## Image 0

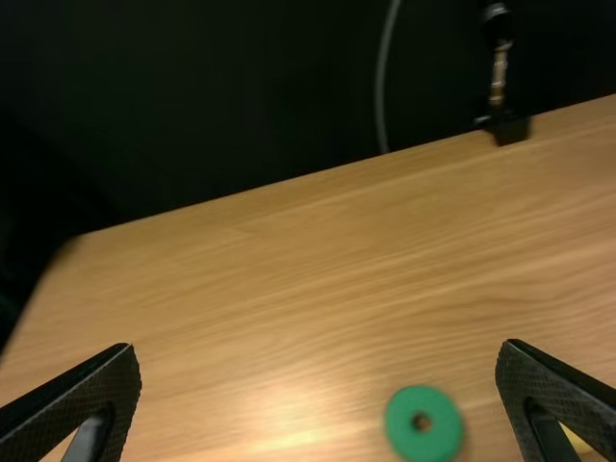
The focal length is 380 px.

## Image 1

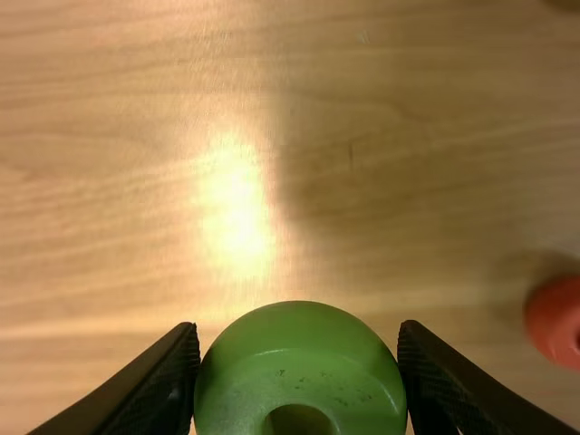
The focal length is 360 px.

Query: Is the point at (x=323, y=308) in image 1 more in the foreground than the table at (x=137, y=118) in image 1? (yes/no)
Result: Yes.
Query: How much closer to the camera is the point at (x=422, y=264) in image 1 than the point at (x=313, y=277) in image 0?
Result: 25.7 centimeters.
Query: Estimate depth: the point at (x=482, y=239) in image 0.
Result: 39.9 centimeters.
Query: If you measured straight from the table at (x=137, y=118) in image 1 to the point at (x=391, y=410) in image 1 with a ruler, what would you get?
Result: 13.8 centimeters.
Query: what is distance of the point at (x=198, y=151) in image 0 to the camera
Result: 60.5 centimeters.
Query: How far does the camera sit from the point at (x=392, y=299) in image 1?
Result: 16.9 centimeters.
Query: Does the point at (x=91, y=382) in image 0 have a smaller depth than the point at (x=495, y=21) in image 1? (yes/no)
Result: Yes.
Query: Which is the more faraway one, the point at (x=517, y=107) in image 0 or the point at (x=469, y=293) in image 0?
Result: The point at (x=517, y=107) in image 0.
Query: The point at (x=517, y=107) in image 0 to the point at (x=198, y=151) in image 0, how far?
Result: 46.7 centimeters.
